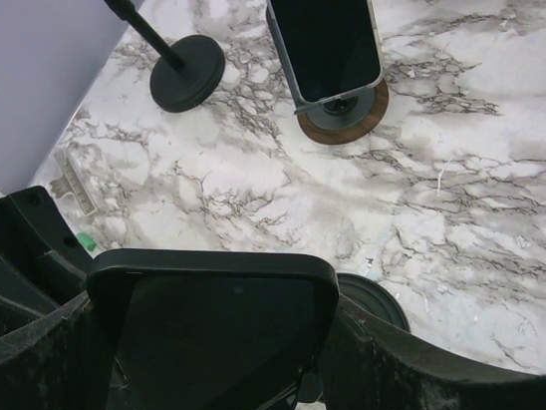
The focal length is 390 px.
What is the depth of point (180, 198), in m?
0.47
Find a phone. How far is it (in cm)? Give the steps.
Pixel: (330, 35)
Opposite edges: (286, 53), (377, 35)
Size in the image = √((377 − 286)² + (53 − 35)²) = 93 px
Real size ≈ 7.4 cm
Depth = focal length × real size ÷ size in the image = 390 × 7.4 ÷ 93 = 31.0 cm
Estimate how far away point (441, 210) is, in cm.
33.6
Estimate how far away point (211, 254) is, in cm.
10.5
